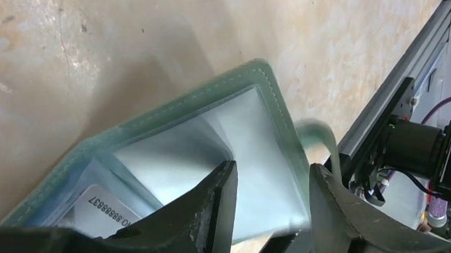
How far off are the gripper fingertips from the pale printed credit card seen at (x=103, y=210)? Answer in a sentence. Answer: It's 70 mm.
